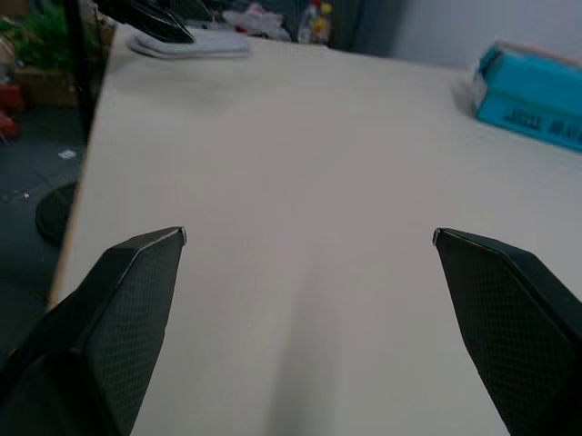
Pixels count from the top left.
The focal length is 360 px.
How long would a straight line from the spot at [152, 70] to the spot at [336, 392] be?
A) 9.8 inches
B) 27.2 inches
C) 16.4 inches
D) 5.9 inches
C) 16.4 inches
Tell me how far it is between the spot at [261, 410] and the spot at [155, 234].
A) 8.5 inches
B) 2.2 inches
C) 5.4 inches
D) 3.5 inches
D) 3.5 inches
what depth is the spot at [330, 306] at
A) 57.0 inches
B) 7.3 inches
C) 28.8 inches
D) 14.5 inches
B) 7.3 inches
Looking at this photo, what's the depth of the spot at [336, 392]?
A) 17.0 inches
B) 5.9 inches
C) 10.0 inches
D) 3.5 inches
B) 5.9 inches
